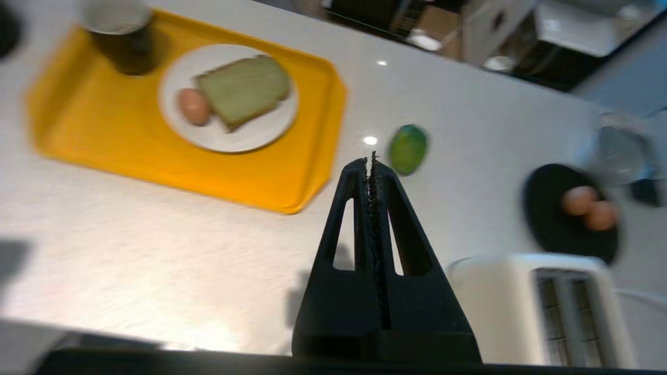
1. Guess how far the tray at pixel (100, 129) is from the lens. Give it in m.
Maybe 0.478 m.
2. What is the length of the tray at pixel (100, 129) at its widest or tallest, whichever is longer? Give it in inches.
About 16.5 in.
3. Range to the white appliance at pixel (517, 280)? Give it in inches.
Depth: 14.5 in.
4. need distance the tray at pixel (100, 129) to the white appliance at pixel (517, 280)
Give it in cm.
I get 58.1 cm.
